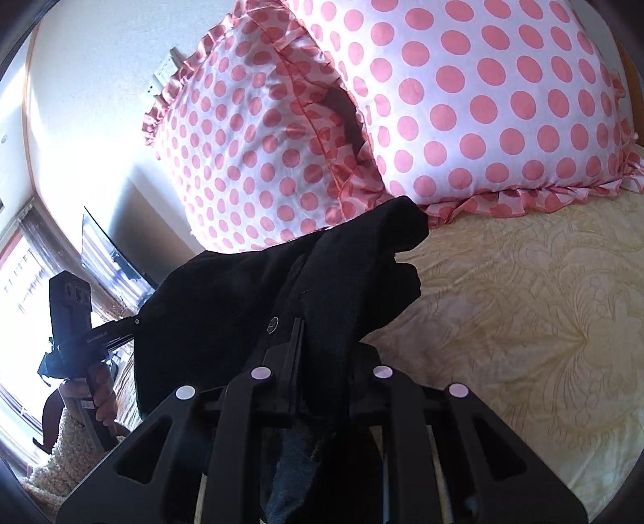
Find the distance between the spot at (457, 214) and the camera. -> It's 0.257 m away.
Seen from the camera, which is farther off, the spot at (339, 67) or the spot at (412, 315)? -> The spot at (339, 67) is the more distant one.
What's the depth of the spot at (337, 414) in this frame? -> It's 0.074 m away.
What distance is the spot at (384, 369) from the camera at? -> Around 0.076 m.
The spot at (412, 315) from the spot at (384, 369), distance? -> About 0.140 m apart.
